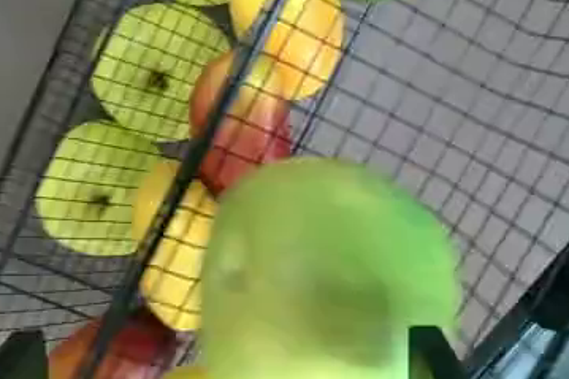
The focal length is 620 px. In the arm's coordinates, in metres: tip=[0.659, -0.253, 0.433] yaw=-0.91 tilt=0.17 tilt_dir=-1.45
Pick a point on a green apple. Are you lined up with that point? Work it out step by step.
Green apple: at (328, 287)
Spot straight below the gripper: (226, 291)
Offset right in the image: about 0.026 m
Offset up in the image: about 0.006 m
Image right, in the arm's axes = (cos(yaw), sin(yaw)) = (cos(-0.91), sin(-0.91)) = (0.614, -0.790)
Image up, in the arm's axes = (-sin(yaw), cos(yaw)) = (0.790, 0.614)
Move = offset right * image right + offset up * image up = 0.026 * (0.614, -0.790) + 0.006 * (0.790, 0.614) = (0.021, -0.017) m
New position = tip + move = (0.659, -0.253) + (0.021, -0.017) = (0.680, -0.270) m
Length of the move = sqrt(0.021^2 + (-0.017)^2) = 0.027 m
Lined up (within 0.02 m)? 0.027 >= 0.02, so no
